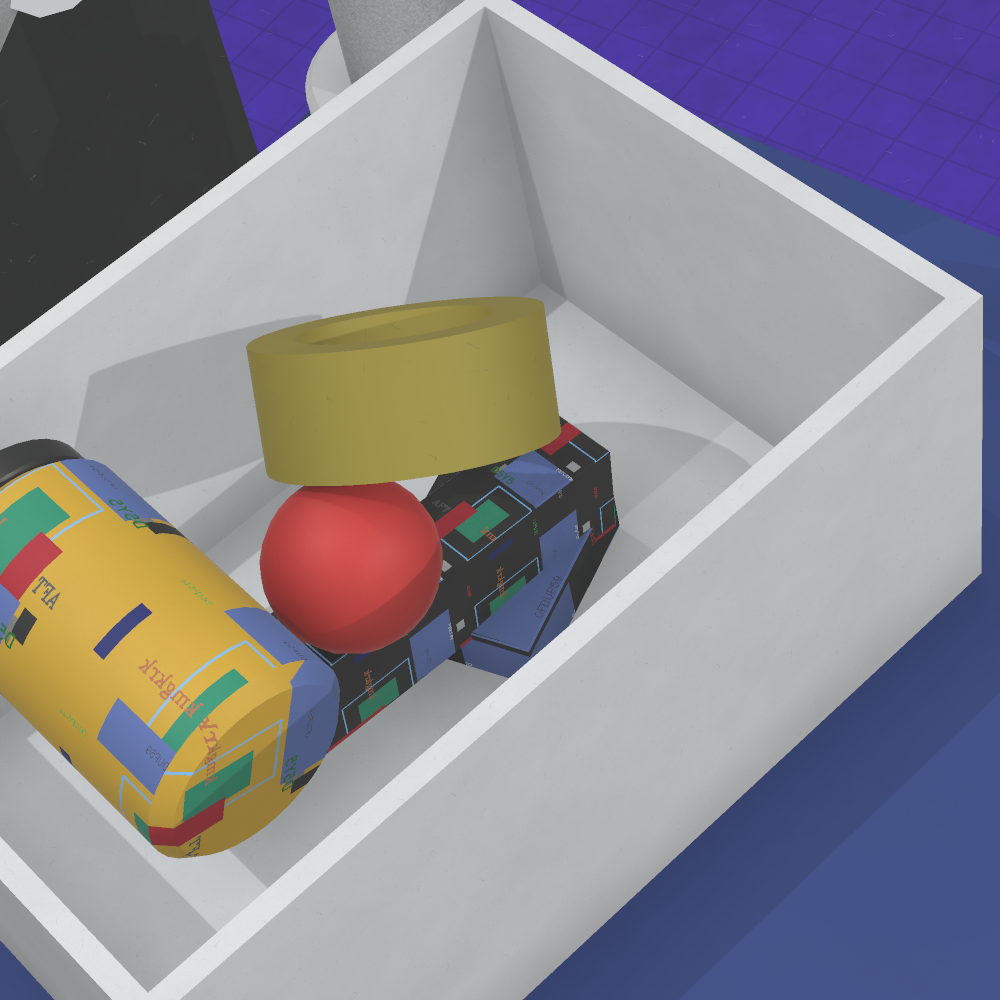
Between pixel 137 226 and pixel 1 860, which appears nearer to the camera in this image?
pixel 1 860

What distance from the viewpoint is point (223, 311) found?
0.98 metres

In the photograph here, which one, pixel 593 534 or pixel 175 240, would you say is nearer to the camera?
pixel 175 240

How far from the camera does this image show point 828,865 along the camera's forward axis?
932mm

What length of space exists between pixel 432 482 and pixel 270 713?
0.25 m

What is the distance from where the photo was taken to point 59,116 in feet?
4.39

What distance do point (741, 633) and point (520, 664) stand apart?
5.25 inches

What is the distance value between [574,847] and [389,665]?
118 millimetres

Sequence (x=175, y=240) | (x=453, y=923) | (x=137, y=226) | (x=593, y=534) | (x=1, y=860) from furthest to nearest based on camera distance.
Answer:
(x=137, y=226) → (x=593, y=534) → (x=175, y=240) → (x=453, y=923) → (x=1, y=860)

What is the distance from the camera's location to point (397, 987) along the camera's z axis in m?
0.84

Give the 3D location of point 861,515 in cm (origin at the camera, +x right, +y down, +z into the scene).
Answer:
(13.0, 0.6, 89.3)

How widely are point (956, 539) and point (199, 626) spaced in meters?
0.31

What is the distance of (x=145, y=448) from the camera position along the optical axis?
99.7 cm

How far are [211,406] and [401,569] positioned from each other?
0.16 m

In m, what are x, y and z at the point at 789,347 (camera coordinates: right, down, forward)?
(0.115, -0.060, 0.981)

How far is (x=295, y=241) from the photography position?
99.1 centimetres

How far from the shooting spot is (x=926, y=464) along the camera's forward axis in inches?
35.74

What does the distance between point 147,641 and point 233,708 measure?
0.130 ft

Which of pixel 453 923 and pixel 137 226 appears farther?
pixel 137 226

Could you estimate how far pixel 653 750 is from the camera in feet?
2.89

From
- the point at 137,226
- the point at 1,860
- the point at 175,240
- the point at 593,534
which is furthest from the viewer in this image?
the point at 137,226

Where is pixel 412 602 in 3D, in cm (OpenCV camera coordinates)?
(-3.2, 3.7, 89.6)

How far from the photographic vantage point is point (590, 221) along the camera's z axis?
3.431 ft
